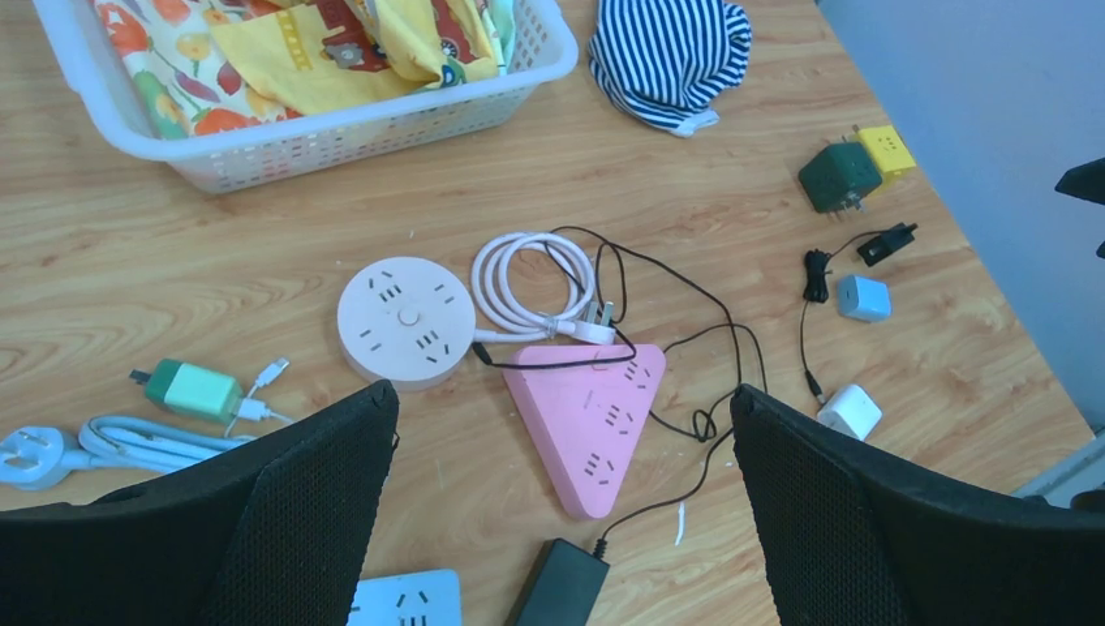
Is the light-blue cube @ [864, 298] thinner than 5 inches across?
yes
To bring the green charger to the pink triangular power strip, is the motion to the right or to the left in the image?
right
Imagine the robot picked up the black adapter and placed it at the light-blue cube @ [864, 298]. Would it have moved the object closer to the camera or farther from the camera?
farther
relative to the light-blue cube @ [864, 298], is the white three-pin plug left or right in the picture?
left
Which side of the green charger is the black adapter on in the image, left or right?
right
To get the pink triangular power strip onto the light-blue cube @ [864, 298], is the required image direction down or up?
up
